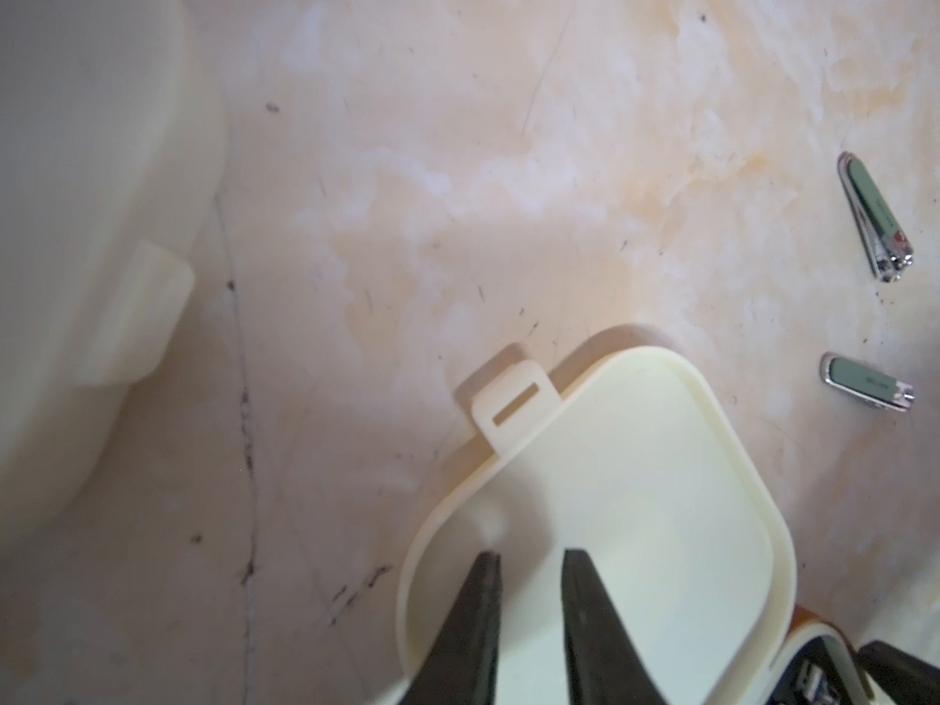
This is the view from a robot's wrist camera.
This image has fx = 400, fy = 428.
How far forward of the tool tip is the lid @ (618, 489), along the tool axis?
2.1 centimeters.
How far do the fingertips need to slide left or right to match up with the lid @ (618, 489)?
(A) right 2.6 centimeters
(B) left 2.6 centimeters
A
